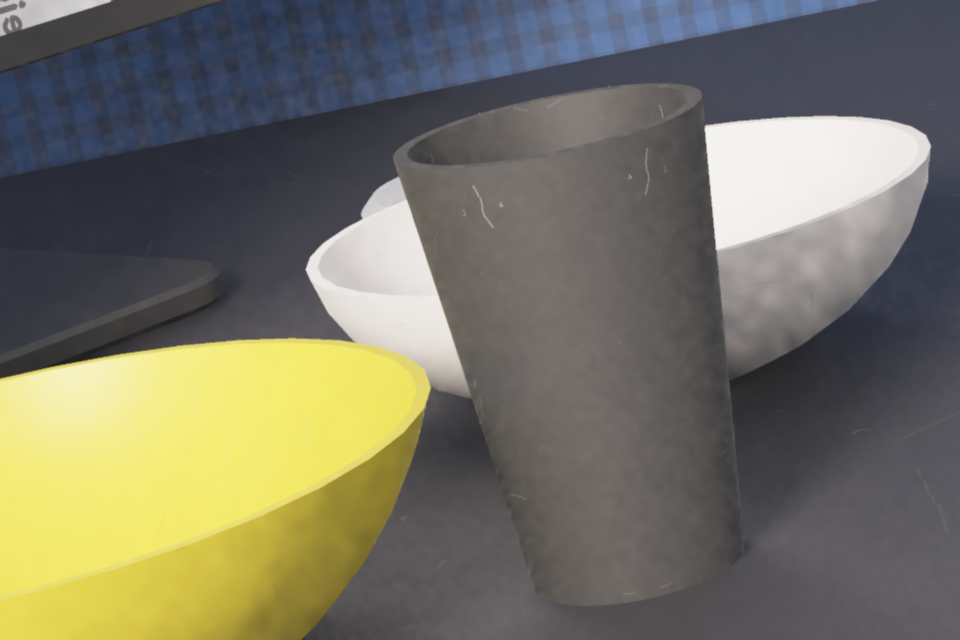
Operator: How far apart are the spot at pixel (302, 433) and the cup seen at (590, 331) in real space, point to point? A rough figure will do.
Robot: My estimate is 10 centimeters.
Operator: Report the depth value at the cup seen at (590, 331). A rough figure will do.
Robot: It's 71 centimeters away.
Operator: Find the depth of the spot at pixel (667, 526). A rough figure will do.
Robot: About 73 centimeters.
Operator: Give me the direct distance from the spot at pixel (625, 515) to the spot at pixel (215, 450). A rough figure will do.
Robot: That's roughly 12 centimeters.
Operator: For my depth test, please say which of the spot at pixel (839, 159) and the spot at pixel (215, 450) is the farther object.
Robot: The spot at pixel (839, 159) is more distant.
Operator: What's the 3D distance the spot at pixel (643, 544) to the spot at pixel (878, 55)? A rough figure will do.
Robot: approx 57 centimeters
